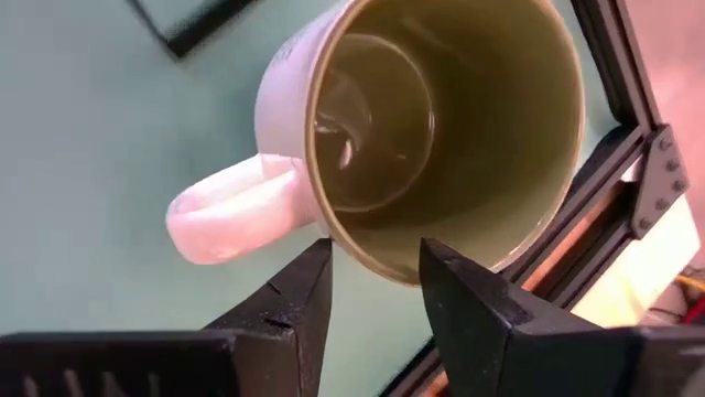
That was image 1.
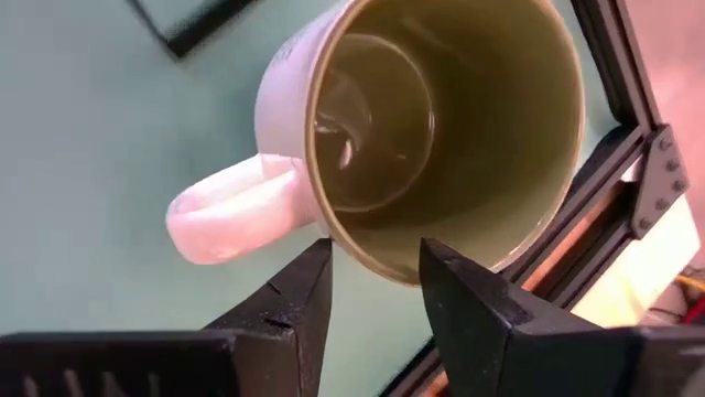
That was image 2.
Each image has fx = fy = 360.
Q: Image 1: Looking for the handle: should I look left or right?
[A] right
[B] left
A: B
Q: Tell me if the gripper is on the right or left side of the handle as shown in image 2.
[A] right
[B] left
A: A
